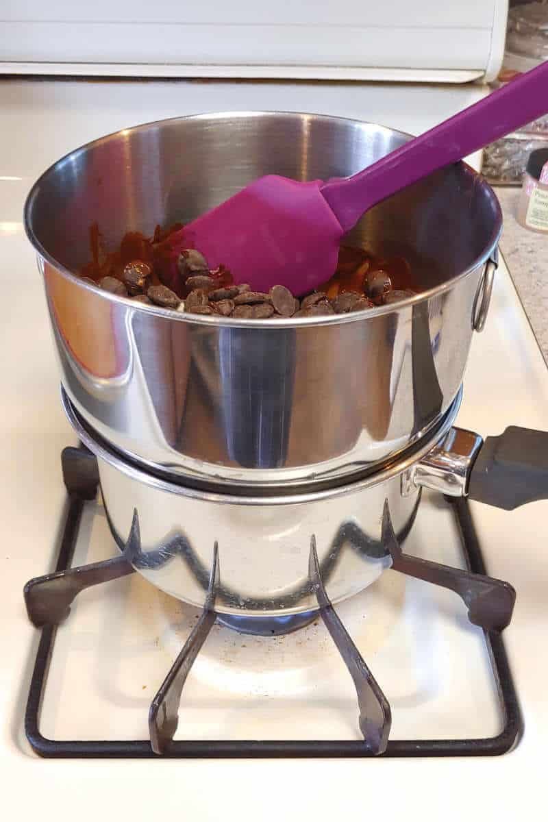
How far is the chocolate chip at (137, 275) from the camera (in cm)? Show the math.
Opposite edges: (136, 260), (136, 295)
Physical span: about 2.3 cm
Apparent span = 295 - 260 = 35 px
Focal length: about 780 px
Depth = focal length * physical span / apparent span = 780 * 2.3 / 35 = 51.3 cm
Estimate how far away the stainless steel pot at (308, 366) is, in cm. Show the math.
Opposite edges: (23, 229), (500, 229)
Physical span: about 22.4 cm
Apparent span = 500 - 23 = 477 px
Depth = focal length * physical span / apparent span = 780 * 22.4 / 477 = 36.6 cm
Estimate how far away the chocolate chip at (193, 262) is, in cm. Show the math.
Opposite edges: (177, 264), (208, 264)
Physical span: about 2.0 cm
Apparent span = 208 - 177 = 31 px
Depth = focal length * physical span / apparent span = 780 * 2.0 / 31 = 50.3 cm
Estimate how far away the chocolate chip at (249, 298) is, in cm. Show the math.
Opposite edges: (233, 300), (269, 295)
Physical span: about 2.1 cm
Apparent span = sqrt((269 - 233)^2 + (300 - 295)^2) = 36 px
Depth = focal length * physical span / apparent span = 780 * 2.1 / 36 = 45.5 cm
